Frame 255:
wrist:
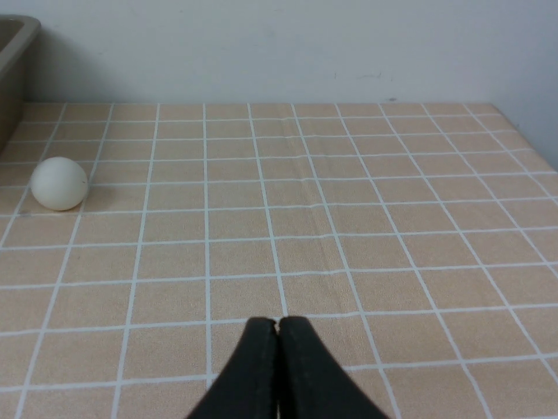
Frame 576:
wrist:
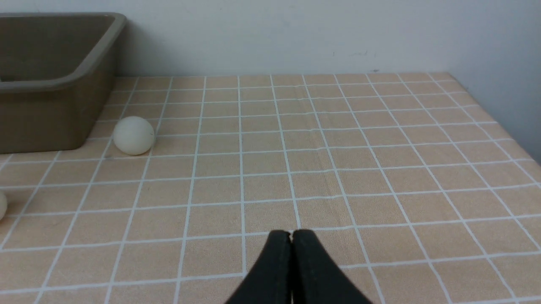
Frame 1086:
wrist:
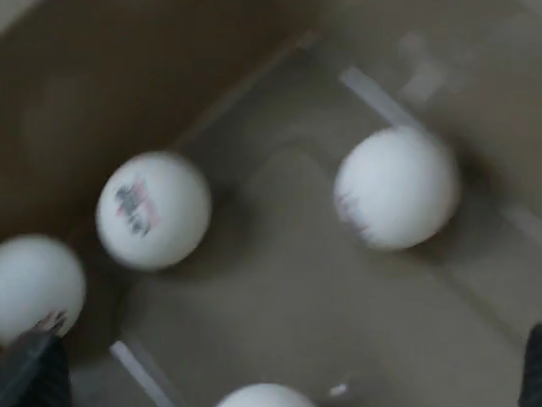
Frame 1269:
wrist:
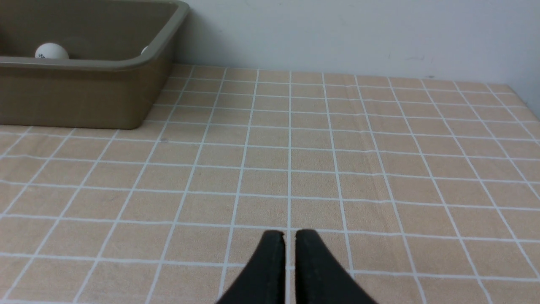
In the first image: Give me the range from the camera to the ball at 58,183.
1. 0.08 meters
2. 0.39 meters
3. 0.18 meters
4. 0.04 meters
2.
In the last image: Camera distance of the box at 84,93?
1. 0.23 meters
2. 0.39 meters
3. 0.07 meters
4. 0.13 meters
2.
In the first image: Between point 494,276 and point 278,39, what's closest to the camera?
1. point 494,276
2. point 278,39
1.
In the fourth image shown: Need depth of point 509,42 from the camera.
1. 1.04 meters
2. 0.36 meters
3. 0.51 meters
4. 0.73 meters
3.
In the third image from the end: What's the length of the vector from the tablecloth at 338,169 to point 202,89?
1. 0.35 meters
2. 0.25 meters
2.
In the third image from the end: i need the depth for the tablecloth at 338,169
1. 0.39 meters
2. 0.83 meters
1.
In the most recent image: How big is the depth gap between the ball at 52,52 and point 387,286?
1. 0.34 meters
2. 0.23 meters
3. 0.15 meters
2.
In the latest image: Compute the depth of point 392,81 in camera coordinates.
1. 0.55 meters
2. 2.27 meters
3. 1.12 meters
1.
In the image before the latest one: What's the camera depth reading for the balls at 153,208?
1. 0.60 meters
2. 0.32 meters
2.
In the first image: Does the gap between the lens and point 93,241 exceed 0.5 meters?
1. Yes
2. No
2.
